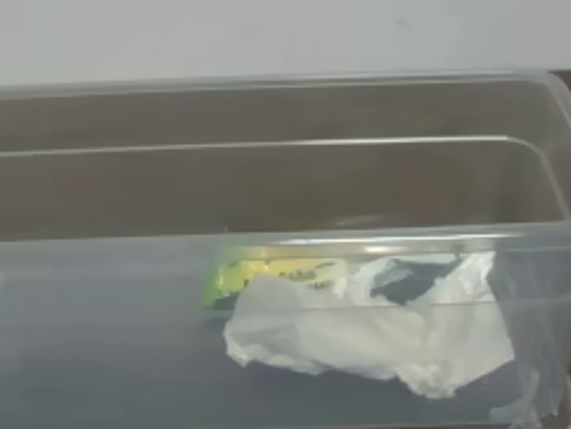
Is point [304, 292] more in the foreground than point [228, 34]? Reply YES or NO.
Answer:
YES
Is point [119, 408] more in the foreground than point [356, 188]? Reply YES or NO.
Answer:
YES
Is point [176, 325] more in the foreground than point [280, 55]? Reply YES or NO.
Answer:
YES
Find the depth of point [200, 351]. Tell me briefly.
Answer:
Close to 28.6 centimetres.
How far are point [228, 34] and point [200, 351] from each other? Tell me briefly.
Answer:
37.5 centimetres
